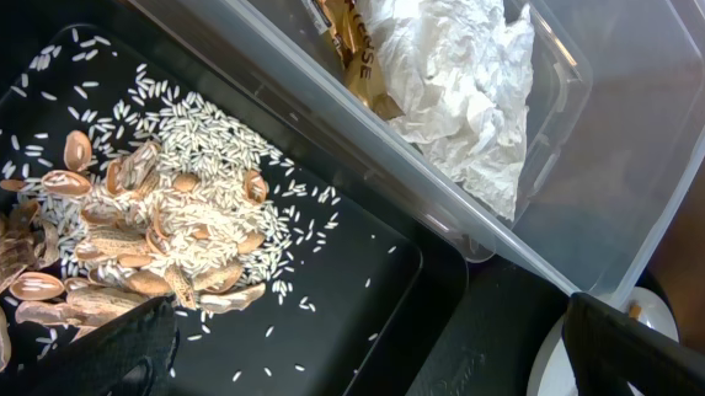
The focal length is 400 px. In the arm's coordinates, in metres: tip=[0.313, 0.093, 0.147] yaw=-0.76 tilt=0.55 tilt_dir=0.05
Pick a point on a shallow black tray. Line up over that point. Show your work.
Shallow black tray: at (350, 274)
Where the gripper would land: (269, 215)
Error right in the picture ≈ 0.053 m
Error up in the picture ≈ -0.044 m
Picture right, in the arm's axes = (cos(yaw), sin(yaw)) = (cos(-0.76), sin(-0.76)) = (0.725, -0.689)
Picture up, in the arm's axes = (-sin(yaw), cos(yaw)) = (0.689, 0.725)
Move = error right * picture right + error up * picture up = 0.053 * (0.725, -0.689) + (-0.044) * (0.689, 0.725) = (0.008, -0.068) m
New position = tip + move = (0.313, 0.093) + (0.008, -0.068) = (0.321, 0.025) m
Distance to move = sqrt(0.008^2 + (-0.068)^2) = 0.068 m
Lined up before the move (within 0.02 m)? 0.068 >= 0.02, so no
